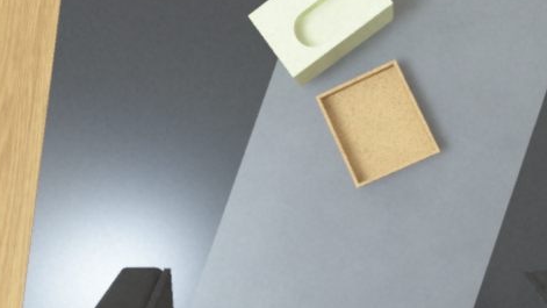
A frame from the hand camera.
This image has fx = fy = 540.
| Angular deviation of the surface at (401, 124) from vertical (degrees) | 90 |
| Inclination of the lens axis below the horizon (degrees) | 78 |
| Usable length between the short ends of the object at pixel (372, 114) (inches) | 2.8 |
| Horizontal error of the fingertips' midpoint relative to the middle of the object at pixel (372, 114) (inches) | 2.8 |
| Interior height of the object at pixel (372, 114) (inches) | 0.4 |
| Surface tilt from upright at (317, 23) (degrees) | 90 |
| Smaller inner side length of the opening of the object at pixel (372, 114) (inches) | 2.4 |
